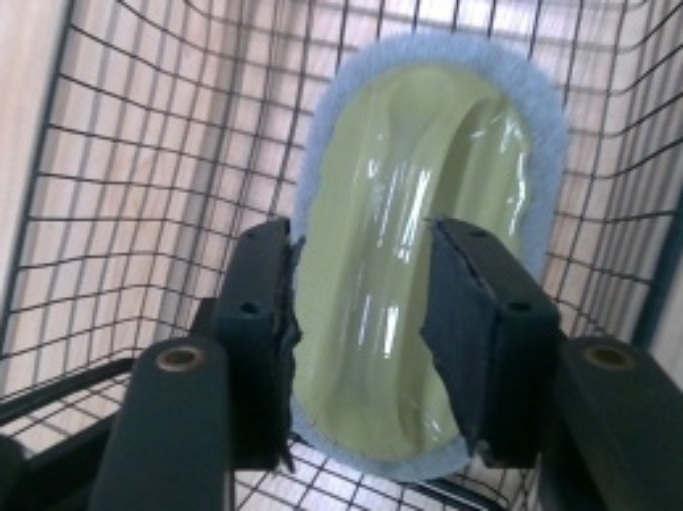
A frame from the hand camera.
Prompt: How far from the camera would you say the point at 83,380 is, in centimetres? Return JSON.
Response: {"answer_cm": 19.4}

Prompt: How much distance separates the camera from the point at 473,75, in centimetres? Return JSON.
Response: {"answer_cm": 16.1}

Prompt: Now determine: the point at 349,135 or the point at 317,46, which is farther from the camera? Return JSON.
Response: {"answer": "point at 317,46"}

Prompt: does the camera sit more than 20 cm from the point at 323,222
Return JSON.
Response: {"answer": false}

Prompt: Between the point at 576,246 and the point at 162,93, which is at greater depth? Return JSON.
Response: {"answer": "point at 162,93"}

